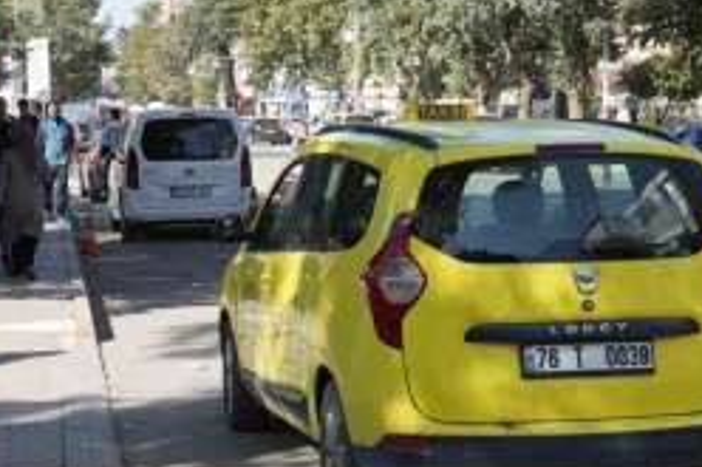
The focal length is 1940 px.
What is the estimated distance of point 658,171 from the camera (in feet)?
26.2

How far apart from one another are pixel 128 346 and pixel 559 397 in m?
7.86

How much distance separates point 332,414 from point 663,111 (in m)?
65.7

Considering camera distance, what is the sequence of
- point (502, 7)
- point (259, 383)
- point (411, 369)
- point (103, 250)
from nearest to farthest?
1. point (411, 369)
2. point (259, 383)
3. point (103, 250)
4. point (502, 7)

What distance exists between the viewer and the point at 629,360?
763 centimetres

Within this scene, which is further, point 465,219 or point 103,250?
point 103,250

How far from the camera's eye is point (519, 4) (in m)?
55.7

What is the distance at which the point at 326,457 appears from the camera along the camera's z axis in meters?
8.13

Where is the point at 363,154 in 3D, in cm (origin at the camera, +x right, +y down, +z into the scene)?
(6, -35, 853)

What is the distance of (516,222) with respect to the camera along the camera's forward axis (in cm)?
779

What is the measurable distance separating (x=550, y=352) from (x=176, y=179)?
19375 mm

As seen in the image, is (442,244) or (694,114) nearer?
(442,244)

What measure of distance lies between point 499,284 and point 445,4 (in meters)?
50.3

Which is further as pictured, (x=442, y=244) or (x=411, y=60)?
(x=411, y=60)

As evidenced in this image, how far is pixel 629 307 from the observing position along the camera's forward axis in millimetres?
7647

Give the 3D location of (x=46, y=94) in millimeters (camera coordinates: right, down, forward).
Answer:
(-8142, -3706, 51655)

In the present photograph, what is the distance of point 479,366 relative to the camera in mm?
7524

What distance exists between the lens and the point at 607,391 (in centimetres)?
758

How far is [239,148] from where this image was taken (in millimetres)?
26715

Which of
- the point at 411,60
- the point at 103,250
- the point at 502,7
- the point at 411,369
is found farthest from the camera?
the point at 411,60

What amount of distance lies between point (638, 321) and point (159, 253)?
17.9 metres

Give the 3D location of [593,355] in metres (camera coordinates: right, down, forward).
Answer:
(0.93, 0.47, 7.60)

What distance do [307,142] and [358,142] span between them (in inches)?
42.6
